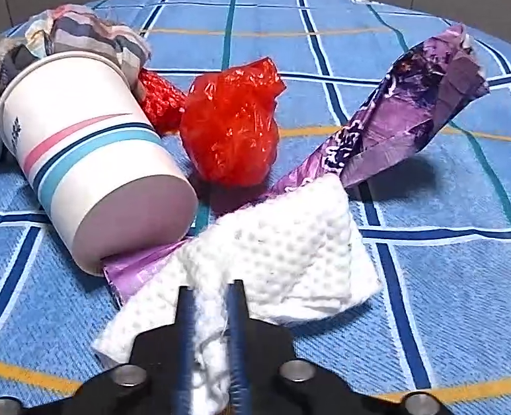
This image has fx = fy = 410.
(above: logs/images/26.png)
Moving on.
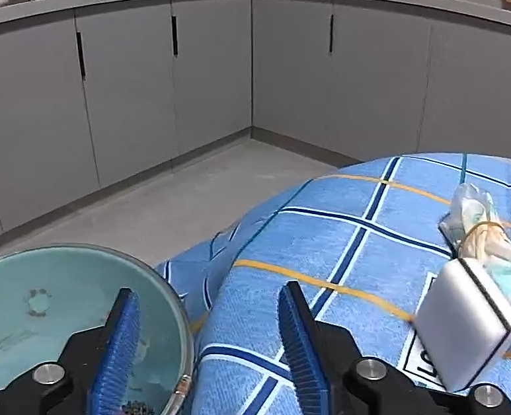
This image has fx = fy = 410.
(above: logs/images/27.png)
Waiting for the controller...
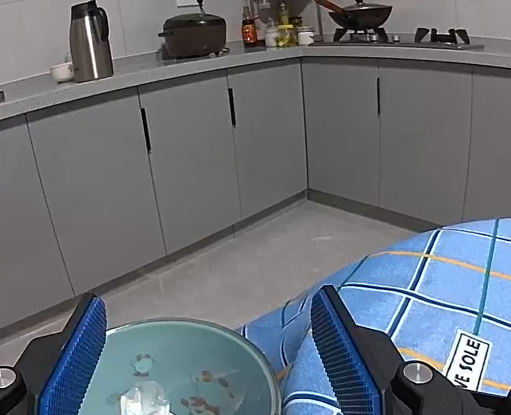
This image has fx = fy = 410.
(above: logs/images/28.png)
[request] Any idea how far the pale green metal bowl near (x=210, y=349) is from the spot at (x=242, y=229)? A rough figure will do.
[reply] About 1.45 metres.
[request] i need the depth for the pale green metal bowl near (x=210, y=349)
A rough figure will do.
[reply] Depth: 0.40 metres.
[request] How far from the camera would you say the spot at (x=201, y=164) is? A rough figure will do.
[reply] Depth: 1.55 metres.
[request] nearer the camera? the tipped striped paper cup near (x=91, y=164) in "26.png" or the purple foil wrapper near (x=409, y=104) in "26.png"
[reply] The nearer one is the tipped striped paper cup.
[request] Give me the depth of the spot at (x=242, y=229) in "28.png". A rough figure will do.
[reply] 1.85 metres.
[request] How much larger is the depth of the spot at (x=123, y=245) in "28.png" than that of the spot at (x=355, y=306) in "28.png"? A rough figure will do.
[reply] I'd say 1.02 metres.
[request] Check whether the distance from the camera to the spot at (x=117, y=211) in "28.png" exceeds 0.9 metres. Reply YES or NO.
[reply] YES.
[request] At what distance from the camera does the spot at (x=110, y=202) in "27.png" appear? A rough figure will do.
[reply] Estimated at 1.47 metres.
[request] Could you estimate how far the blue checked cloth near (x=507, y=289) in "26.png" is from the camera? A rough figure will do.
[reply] The depth is 0.14 metres.
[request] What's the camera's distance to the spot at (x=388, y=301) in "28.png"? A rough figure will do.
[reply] 0.38 metres, roughly.
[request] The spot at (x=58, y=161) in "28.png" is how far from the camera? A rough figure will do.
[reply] I'd estimate 1.14 metres.
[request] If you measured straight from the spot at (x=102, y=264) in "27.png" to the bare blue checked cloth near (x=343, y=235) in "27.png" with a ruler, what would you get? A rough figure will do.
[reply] Just about 0.19 metres.
